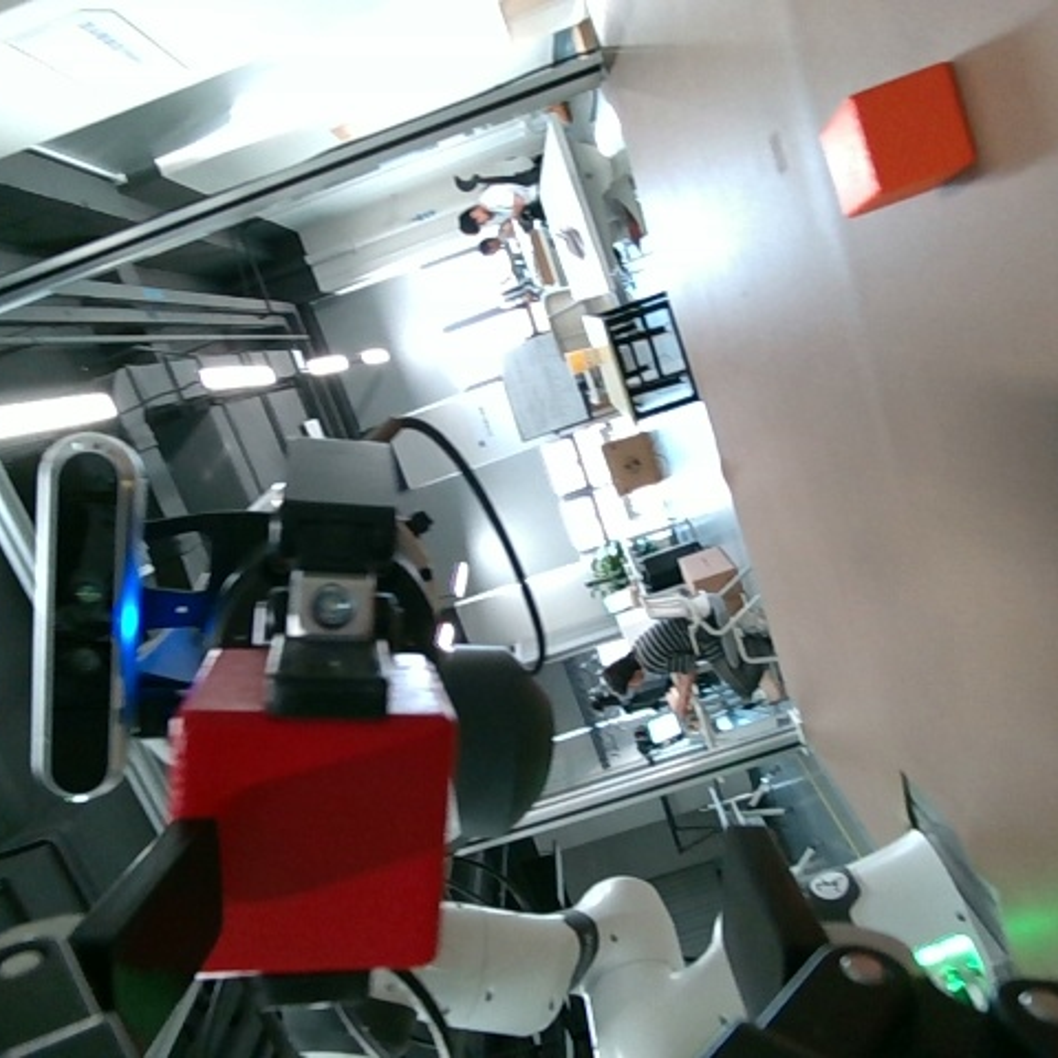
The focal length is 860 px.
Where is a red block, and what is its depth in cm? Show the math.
Position in the image: (895, 142)
Opposite edges: (879, 85), (915, 192)
Size in the image = sqrt((915 - 879)**2 + (192 - 85)**2) = 113 px
True size ~ 5.2 cm
Depth = focal length * true size / size in the image = 860 * 5.2 / 113 = 39.6 cm
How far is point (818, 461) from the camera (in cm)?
81.9
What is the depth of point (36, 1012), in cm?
9.7
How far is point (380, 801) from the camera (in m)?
0.157
